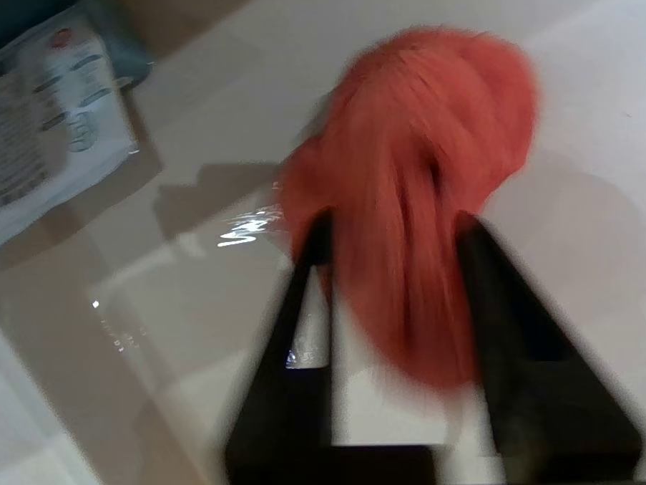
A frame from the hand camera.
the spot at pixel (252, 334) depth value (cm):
28
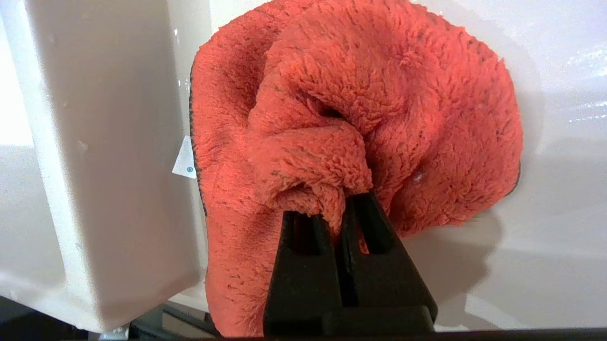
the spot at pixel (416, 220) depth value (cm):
12
